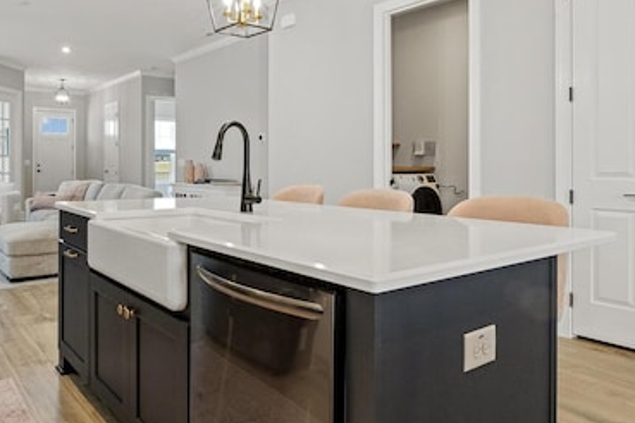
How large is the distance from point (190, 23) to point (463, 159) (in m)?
3.63

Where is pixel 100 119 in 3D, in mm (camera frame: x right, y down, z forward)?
(-4817, -2035, 11205)

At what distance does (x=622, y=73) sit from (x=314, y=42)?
2665 mm

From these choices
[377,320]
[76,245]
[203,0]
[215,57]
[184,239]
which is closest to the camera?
[377,320]

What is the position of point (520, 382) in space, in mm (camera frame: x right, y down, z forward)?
(498, 422, 1495)

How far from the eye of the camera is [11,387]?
2.52 metres

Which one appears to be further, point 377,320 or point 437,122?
point 437,122

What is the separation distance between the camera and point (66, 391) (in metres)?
2.53

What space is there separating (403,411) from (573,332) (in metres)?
2.87

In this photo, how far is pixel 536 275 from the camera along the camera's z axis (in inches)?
59.7

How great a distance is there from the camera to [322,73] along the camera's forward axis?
5026mm

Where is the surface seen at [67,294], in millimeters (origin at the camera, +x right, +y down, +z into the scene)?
(-1238, 413, 2560)

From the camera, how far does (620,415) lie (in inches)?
102

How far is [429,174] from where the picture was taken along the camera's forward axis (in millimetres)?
5087

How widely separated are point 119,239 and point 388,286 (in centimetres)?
116

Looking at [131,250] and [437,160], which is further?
[437,160]

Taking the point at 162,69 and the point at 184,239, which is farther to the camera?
the point at 162,69

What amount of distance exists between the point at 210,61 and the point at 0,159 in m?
4.42

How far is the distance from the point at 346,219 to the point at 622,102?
2.12 meters

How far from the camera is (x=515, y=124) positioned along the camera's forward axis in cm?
371

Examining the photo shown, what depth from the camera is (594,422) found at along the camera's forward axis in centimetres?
252

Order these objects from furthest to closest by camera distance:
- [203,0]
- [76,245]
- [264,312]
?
[203,0]
[76,245]
[264,312]

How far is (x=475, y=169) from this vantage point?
3924 mm
